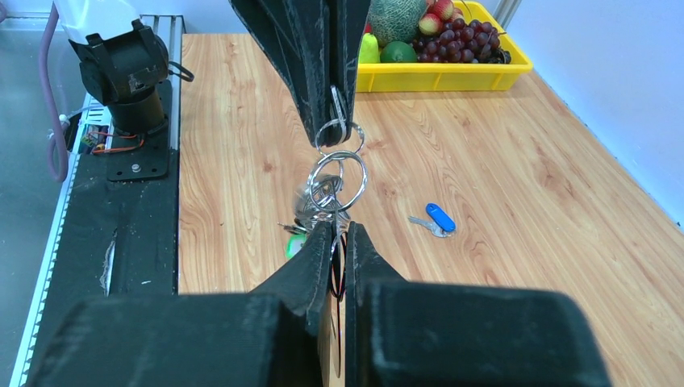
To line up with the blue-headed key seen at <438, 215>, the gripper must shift right.
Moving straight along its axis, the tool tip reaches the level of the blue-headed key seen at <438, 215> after 0.19 m.
